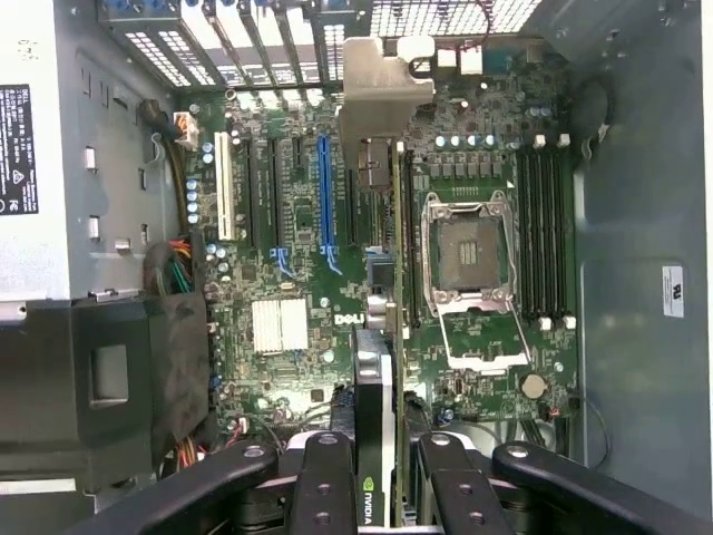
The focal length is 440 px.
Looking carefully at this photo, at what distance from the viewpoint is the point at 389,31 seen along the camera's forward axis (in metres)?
0.316

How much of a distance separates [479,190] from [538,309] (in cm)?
11.1

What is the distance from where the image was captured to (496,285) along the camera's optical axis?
36.5cm

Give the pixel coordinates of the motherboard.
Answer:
(292, 240)

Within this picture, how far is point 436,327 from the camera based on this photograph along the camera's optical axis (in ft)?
1.200

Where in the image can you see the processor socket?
(475,262)

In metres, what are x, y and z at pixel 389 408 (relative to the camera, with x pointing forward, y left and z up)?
(0.133, -0.010, -0.041)

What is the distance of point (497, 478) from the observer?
3.81 inches

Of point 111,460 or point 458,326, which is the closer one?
point 111,460

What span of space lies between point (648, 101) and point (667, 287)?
0.114m

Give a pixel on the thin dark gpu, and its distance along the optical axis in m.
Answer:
(375, 400), 0.132 m

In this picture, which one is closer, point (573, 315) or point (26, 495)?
point (26, 495)

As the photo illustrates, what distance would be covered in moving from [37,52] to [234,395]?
10.48 inches

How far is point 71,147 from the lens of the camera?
227 mm

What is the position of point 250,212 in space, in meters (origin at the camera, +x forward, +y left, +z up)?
(0.357, 0.086, 0.049)

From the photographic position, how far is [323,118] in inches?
14.26

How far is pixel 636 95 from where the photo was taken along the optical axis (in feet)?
0.915

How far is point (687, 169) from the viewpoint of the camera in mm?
233

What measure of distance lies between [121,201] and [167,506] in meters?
0.245

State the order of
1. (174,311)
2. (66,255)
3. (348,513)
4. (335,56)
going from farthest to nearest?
1. (335,56)
2. (174,311)
3. (66,255)
4. (348,513)
